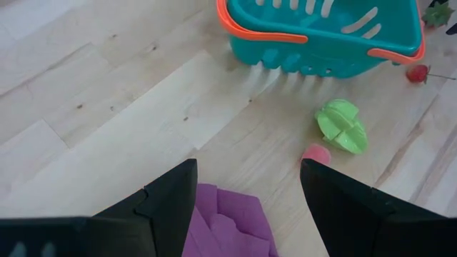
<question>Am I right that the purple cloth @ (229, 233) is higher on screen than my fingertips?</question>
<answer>No.</answer>
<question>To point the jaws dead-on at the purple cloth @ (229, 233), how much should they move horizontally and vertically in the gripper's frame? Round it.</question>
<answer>Left by 1 cm, then down by 9 cm.</answer>
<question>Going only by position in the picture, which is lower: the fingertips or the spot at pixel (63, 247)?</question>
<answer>The spot at pixel (63, 247).</answer>
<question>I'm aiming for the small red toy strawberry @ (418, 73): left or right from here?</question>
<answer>Right.</answer>
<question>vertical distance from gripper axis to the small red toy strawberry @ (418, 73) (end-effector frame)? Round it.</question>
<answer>Up by 2 cm.</answer>
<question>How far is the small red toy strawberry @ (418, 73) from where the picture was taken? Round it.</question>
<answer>34 cm.</answer>
